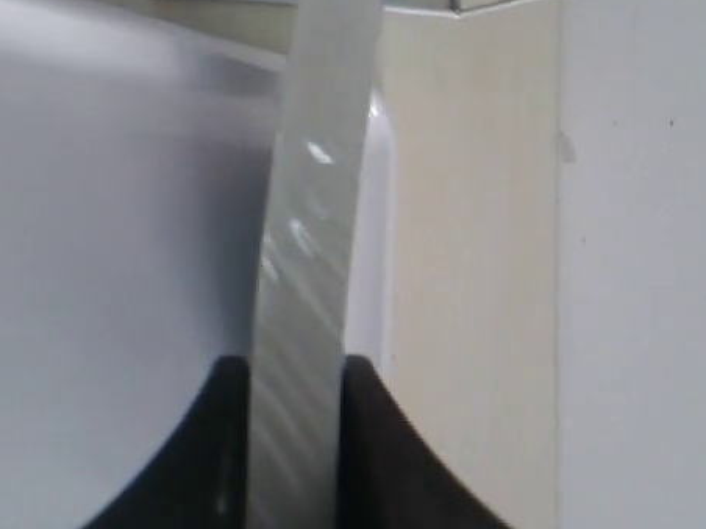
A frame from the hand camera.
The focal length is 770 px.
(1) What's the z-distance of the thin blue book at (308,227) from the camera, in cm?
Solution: It's about 9.2 centimetres away.
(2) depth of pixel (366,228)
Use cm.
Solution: Somewhere near 34.2 centimetres.
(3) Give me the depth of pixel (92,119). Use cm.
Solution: Estimated at 23.6 centimetres.
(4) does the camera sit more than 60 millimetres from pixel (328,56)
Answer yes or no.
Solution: yes
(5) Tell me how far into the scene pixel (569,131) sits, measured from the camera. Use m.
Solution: Roughly 0.495 metres.
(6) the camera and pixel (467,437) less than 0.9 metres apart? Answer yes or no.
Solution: yes
